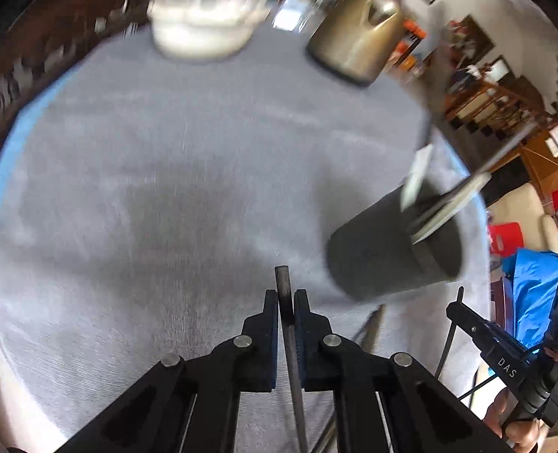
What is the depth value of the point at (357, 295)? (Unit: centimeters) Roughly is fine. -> It's roughly 18 cm from the lens.
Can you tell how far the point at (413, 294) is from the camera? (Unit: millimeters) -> That's 218 mm.
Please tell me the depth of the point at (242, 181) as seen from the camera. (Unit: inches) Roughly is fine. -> Somewhere near 8 in.
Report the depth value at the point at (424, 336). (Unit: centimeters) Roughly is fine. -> Maybe 20 cm.
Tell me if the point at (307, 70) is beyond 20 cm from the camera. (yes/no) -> yes
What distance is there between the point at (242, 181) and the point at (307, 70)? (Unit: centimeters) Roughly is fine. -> About 26 cm apart.
